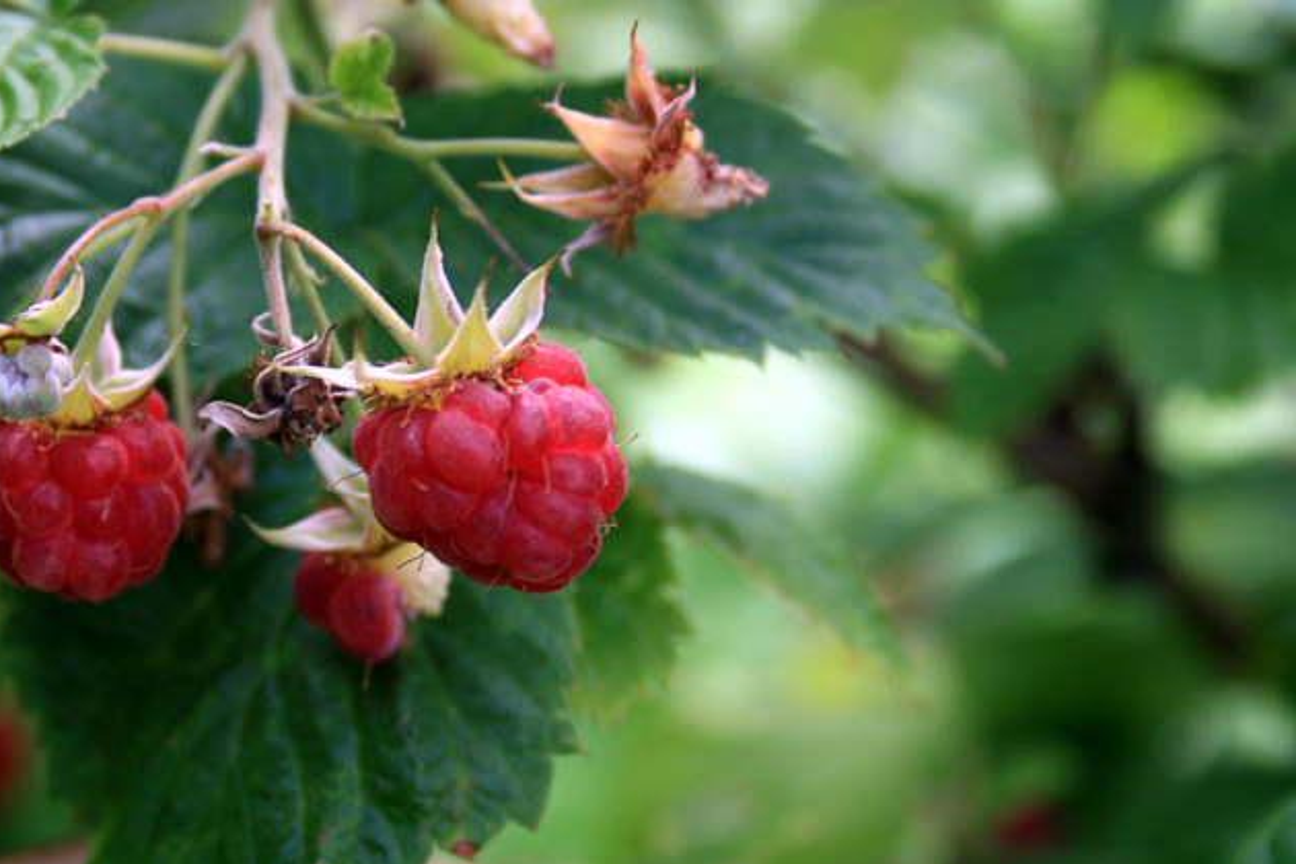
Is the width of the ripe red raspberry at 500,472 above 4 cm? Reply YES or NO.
NO

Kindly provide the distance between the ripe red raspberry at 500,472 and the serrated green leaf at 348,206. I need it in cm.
5.8

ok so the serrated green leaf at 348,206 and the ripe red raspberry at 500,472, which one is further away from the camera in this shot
serrated green leaf

